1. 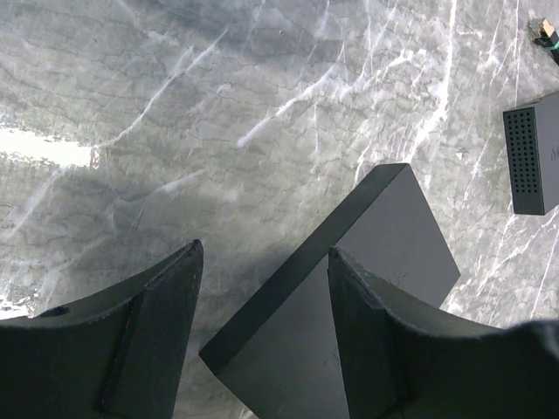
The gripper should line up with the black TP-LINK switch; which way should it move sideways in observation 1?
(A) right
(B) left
(A) right
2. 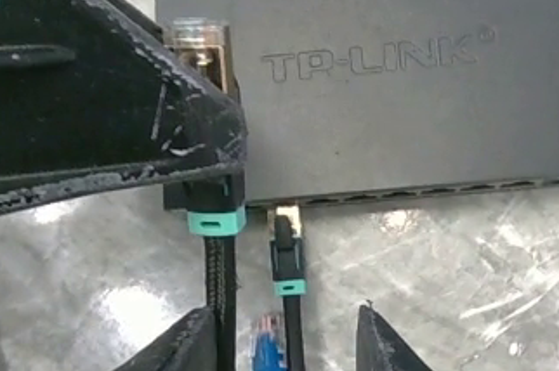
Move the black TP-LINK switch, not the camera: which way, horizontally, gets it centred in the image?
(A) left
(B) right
(A) left
